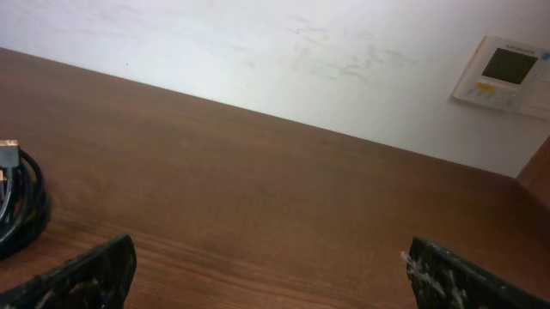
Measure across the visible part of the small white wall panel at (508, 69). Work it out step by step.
Actual size: about 13.1 cm
Endpoints: (500, 110), (515, 41)
Size in pixels = sqrt((515 - 500)^2 + (110 - 41)^2) = 71 px
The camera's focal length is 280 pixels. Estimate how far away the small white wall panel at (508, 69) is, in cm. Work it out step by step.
Depth = focal length * actual size / size in pixels = 280 * 13.1 / 71 = 51.7 cm
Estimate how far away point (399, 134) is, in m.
0.62
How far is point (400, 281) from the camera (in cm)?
31.0
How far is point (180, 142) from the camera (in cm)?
45.2
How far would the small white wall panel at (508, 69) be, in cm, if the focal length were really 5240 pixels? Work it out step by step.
Depth = focal length * actual size / size in pixels = 5240 * 13.1 / 71 = 966.8 cm
